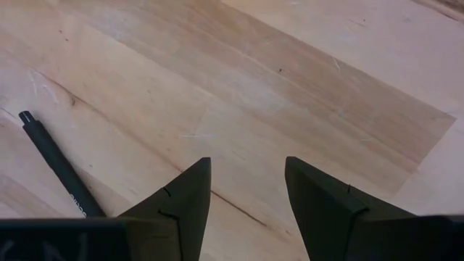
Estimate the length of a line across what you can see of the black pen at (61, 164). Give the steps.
Physical size ≈ 1.1 cm
Edge pixels: (54, 170), (68, 160)
Size in the image = √((68 - 54)² + (170 - 160)²) = 17 px
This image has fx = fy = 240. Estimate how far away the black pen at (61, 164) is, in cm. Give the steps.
Distance = focal length · physical size / size in the image = 240 · 1.1 / 17 = 15.5 cm
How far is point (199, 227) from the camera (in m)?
0.083
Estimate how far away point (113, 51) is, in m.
0.139
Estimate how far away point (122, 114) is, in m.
0.146
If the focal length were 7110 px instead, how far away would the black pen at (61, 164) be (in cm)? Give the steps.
Distance = focal length · physical size / size in the image = 7110 · 1.1 / 17 = 460.1 cm
